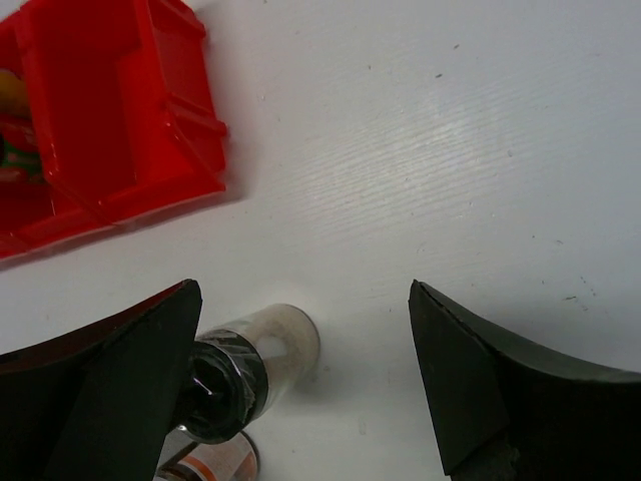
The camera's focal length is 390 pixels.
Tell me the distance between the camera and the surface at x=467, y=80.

26.7 cm

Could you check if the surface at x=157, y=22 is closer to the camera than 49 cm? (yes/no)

yes

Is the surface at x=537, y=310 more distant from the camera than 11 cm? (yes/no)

yes

